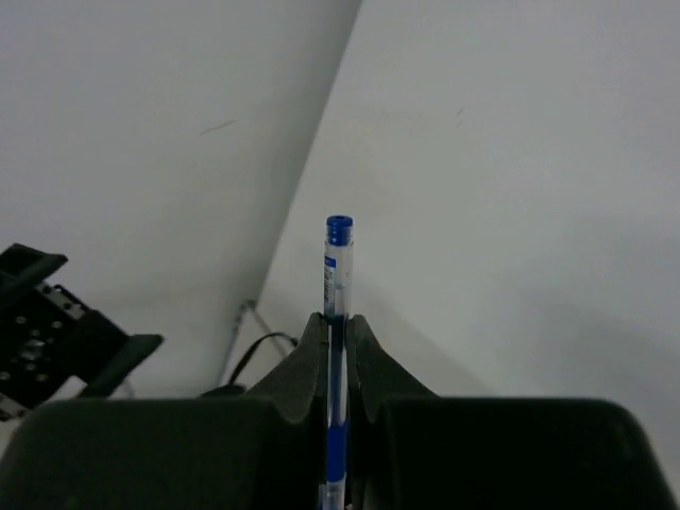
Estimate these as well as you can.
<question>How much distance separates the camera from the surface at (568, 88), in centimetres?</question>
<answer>41.7</answer>
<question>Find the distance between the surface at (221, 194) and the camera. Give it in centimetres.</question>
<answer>84.9</answer>
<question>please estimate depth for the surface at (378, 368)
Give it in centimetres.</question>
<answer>9.3</answer>
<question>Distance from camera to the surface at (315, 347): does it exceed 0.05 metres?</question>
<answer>Yep.</answer>
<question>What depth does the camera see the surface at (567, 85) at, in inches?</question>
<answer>16.5</answer>
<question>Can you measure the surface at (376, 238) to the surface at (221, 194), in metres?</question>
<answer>0.390</answer>
